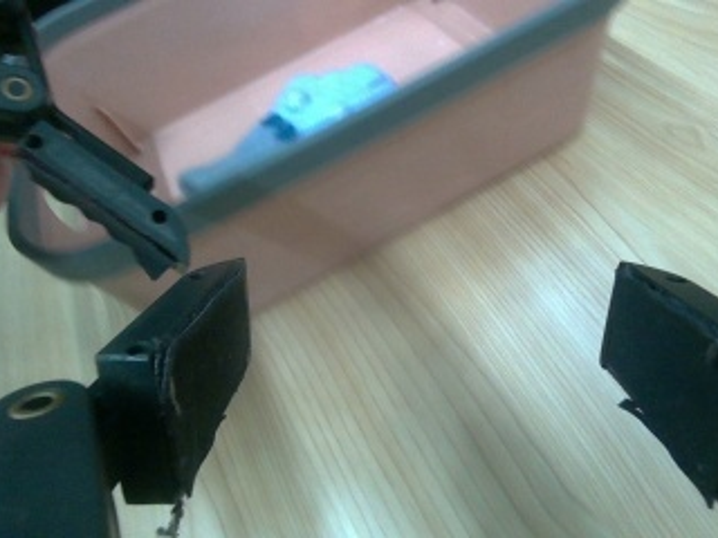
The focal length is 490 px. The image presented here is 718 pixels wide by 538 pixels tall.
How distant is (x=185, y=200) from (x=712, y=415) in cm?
15.5

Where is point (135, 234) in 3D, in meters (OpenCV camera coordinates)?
(-0.050, -0.008, 0.112)

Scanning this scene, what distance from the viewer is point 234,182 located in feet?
0.55

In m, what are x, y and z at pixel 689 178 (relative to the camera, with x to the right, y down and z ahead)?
(0.156, -0.043, 0.222)

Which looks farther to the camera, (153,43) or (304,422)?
(153,43)

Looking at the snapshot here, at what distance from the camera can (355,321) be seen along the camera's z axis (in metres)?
0.23

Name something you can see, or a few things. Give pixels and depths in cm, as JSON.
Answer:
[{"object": "bin wall", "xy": [431, 169], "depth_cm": 21.2}, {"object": "blue glove", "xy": [333, 95], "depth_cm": 28.1}]

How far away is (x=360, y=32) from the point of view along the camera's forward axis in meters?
0.34

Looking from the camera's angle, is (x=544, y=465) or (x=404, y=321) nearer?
(x=544, y=465)

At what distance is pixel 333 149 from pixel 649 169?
0.527 feet

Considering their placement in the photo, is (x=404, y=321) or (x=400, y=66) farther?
(x=400, y=66)

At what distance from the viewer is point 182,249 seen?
11.4 centimetres

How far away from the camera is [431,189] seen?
225 millimetres

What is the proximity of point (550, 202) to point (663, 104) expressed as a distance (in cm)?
8.7

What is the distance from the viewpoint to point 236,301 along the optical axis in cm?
8.9

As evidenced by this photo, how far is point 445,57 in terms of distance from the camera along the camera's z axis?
0.31 meters

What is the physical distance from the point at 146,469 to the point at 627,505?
0.16 m

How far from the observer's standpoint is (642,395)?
84mm
